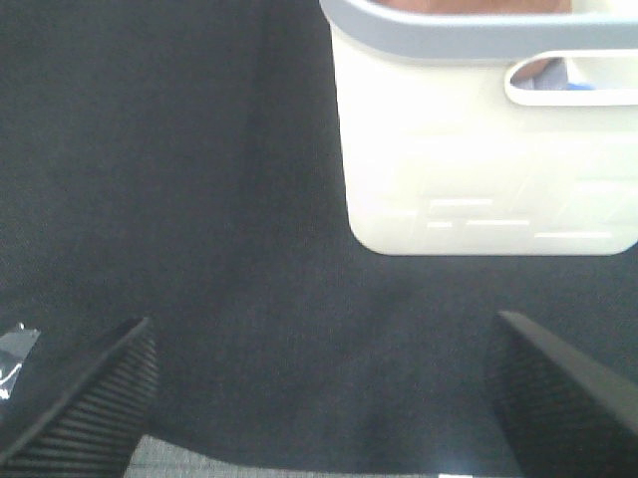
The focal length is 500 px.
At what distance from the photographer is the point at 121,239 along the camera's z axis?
393mm

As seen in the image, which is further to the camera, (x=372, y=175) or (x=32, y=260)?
(x=32, y=260)

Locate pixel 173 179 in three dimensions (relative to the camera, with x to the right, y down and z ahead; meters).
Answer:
(-0.124, -0.036, 0.426)

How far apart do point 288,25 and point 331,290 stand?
320 millimetres

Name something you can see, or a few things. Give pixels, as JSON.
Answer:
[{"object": "folded towel", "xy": [478, 5]}]

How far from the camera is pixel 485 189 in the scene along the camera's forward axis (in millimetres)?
296

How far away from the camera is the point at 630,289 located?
35.9 centimetres

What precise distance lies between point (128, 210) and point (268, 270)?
0.430 ft

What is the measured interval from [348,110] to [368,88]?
26 millimetres

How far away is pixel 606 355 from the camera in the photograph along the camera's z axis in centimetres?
33.3

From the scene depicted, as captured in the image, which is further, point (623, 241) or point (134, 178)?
point (134, 178)

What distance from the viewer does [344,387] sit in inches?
12.76

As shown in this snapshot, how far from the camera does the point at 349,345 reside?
0.340 m

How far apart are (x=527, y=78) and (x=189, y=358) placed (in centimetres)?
34.1

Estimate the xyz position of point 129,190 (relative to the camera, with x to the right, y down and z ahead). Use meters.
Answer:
(-0.159, -0.026, 0.420)

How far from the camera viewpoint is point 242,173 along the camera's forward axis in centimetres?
42.7

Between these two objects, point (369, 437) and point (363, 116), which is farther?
point (369, 437)

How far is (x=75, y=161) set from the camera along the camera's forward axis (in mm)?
439
